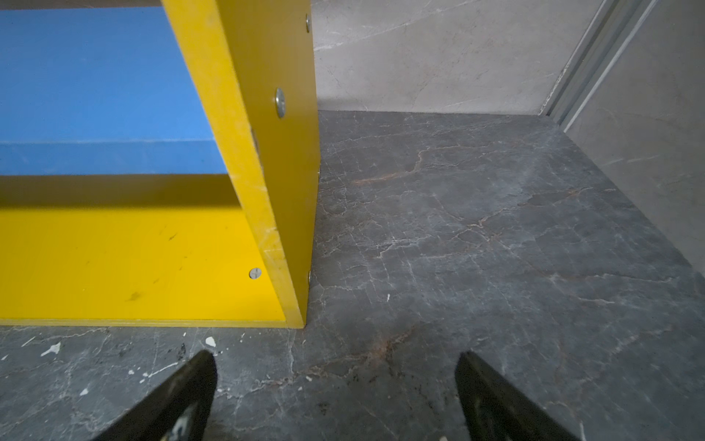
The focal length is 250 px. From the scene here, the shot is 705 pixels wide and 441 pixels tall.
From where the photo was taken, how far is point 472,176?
28.8 cm

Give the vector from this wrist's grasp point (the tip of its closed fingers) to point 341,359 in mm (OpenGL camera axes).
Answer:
(4, -38, -74)

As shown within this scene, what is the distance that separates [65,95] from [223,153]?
8.4cm

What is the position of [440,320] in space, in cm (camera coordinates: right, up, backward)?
(7.7, -7.0, -18.4)

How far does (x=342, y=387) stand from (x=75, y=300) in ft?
0.685

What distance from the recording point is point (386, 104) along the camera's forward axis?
0.420 m

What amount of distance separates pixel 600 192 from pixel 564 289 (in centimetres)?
14.8

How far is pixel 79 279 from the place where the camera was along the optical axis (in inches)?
7.80

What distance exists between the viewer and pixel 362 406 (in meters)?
0.152

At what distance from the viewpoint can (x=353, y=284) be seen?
20.4cm

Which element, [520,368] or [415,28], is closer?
[520,368]

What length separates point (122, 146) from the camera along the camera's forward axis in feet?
0.255

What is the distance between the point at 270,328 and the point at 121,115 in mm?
147

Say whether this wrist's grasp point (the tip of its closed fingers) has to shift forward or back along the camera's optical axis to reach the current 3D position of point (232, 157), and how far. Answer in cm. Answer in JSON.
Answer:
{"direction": "back", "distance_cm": 1.7}

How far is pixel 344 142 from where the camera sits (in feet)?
1.109

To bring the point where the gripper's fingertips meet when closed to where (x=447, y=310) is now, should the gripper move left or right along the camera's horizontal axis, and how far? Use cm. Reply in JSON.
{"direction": "right", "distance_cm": 8.5}

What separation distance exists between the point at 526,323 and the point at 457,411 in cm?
8.2

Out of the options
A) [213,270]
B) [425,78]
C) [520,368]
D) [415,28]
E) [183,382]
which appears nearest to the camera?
[183,382]

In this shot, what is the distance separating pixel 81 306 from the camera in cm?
18.4

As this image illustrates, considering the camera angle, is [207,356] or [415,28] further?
[415,28]

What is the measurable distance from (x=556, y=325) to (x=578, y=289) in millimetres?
42

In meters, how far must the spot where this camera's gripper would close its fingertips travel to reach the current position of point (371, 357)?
0.087

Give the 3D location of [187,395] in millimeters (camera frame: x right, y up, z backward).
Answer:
(-45, -50, -75)

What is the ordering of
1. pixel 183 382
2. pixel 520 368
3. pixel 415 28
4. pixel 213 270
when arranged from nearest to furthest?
pixel 183 382, pixel 520 368, pixel 213 270, pixel 415 28

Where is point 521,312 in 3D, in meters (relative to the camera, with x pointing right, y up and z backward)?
(0.140, -0.065, -0.186)

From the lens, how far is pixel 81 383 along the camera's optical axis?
16.2 centimetres

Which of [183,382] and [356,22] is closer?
[183,382]
